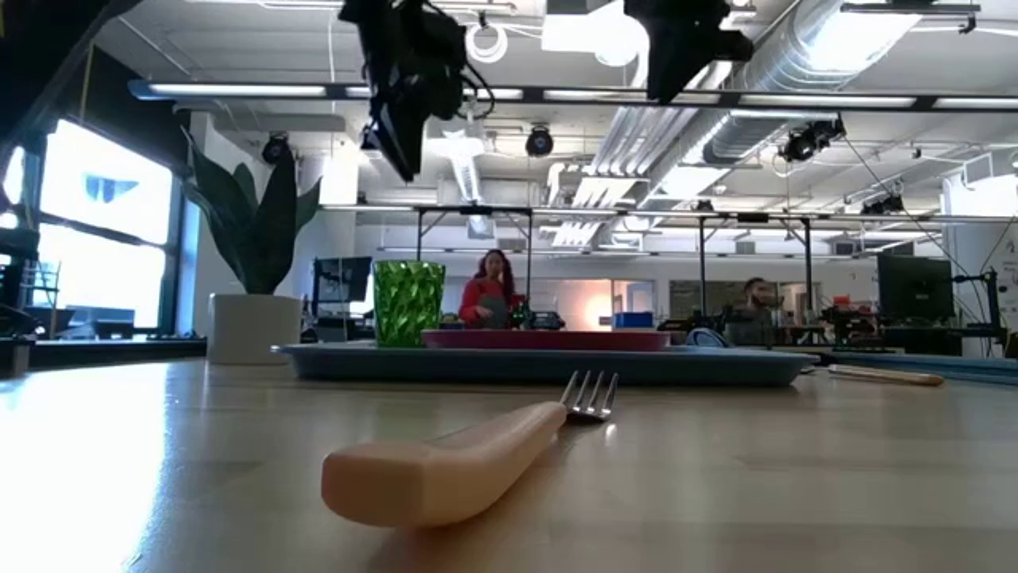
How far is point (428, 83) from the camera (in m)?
0.603
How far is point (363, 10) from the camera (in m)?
0.601
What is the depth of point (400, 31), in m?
0.604
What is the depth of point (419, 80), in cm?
55.1
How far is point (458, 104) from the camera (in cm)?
63.9
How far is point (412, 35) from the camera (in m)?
0.640
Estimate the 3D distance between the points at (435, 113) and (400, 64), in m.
0.140
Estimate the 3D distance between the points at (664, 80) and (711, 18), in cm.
8.0
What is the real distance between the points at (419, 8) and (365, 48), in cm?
9.0
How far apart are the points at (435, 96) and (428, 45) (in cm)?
6.7
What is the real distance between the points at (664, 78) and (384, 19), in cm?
32.3
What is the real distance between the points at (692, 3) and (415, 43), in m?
0.325
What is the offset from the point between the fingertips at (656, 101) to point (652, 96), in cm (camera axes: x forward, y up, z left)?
-1.1, 0.1, 0.6
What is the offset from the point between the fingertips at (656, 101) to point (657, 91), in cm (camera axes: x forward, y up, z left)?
-1.5, 0.4, 0.3
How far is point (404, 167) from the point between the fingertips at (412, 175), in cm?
1.7
